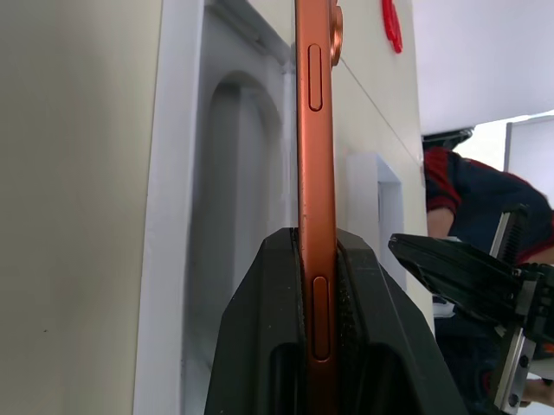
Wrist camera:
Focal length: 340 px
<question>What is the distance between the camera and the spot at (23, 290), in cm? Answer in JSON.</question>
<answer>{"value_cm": 8.5}</answer>
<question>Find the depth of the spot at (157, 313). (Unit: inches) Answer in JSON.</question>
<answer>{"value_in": 4.3}</answer>
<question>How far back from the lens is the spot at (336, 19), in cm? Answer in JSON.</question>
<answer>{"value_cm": 9.4}</answer>
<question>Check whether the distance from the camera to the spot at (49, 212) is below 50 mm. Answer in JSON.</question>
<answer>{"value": false}</answer>
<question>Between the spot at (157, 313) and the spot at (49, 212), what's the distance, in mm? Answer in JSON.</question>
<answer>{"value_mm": 44}</answer>
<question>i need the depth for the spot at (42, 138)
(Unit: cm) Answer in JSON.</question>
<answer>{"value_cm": 9.0}</answer>
